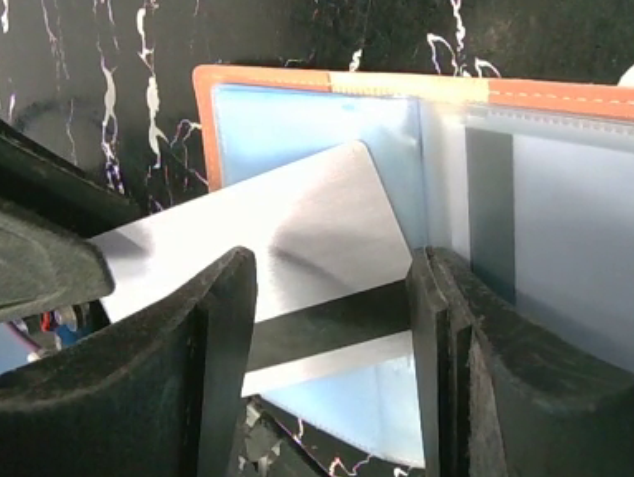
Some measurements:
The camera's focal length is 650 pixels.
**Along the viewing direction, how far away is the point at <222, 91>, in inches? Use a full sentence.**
The distance between the lens and the point at <222, 91> is 7 inches.

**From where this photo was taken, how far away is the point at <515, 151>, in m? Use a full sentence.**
Relative to the camera, the point at <515, 151> sits at a depth of 0.12 metres.

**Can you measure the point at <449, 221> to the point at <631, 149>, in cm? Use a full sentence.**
The actual distance between the point at <449, 221> and the point at <631, 149> is close to 4 centimetres.

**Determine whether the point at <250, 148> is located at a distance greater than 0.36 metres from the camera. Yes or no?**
No

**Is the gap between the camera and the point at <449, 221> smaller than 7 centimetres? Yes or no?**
No

